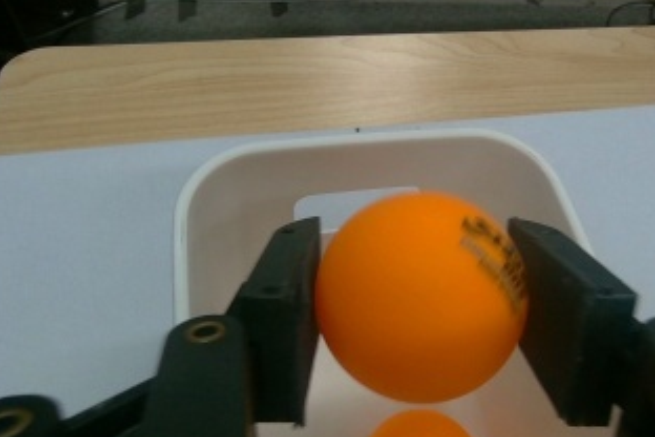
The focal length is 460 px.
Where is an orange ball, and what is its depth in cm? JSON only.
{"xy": [418, 295], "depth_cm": 8.0}
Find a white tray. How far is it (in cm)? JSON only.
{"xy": [198, 188], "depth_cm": 10.9}
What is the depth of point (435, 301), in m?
0.080
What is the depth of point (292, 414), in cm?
8.0
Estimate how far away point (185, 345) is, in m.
0.068
